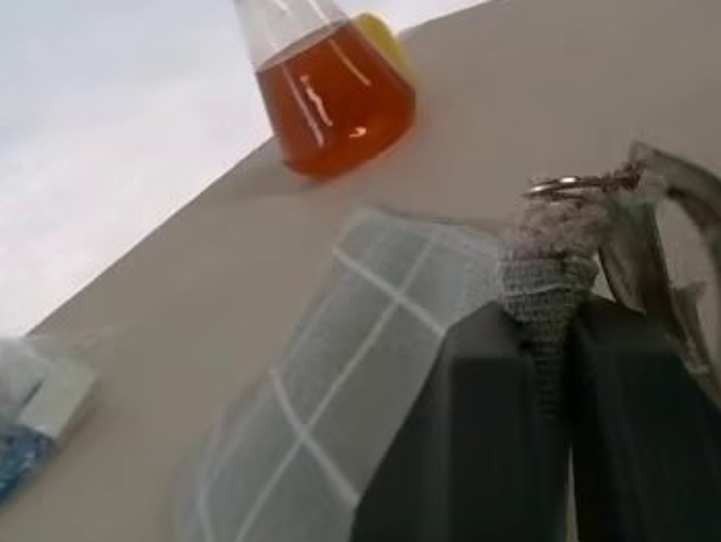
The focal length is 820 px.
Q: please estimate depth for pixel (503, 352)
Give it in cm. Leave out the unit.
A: 7.6
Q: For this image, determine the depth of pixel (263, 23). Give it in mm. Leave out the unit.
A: 554
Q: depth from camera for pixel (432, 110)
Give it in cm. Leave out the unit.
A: 58.6
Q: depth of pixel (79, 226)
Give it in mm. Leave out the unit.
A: 864
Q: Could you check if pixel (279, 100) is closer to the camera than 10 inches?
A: No
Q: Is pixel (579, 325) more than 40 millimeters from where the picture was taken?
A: Yes
